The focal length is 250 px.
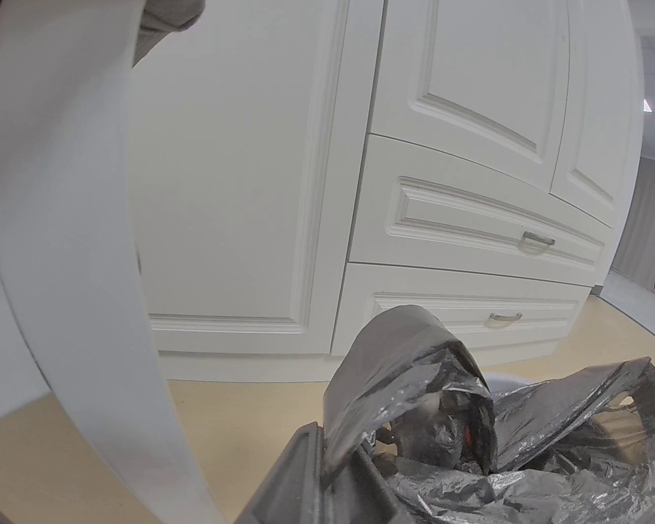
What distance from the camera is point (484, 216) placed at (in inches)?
15.58

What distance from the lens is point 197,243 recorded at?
1.077ft

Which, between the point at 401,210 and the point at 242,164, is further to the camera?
the point at 401,210

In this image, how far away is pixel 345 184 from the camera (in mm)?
340

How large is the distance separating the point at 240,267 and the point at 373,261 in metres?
0.197

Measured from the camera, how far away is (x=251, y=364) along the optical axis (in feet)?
1.382

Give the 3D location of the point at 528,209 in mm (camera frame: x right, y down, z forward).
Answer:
(377, -110, 407)

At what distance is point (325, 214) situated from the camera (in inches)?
13.76

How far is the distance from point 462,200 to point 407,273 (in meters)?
0.148

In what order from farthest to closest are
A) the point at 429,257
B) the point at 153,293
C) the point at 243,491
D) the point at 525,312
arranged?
1. the point at 525,312
2. the point at 429,257
3. the point at 153,293
4. the point at 243,491

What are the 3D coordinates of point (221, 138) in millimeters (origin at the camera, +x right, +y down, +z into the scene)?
(-129, -155, 290)

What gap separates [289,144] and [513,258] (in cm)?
45.5

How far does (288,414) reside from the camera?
0.386 metres

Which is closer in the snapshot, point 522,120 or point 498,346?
point 522,120

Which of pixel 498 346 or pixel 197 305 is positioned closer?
pixel 197 305

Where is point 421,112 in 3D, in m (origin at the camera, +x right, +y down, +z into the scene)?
(0.129, -0.211, 0.322)

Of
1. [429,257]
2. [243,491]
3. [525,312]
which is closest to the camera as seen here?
[243,491]

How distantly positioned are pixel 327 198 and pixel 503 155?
1.011 ft

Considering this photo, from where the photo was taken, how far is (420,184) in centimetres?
35.7

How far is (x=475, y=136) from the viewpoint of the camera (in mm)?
346

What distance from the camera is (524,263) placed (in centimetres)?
45.3

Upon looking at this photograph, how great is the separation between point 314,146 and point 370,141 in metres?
0.073

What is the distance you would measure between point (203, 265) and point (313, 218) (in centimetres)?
16.9
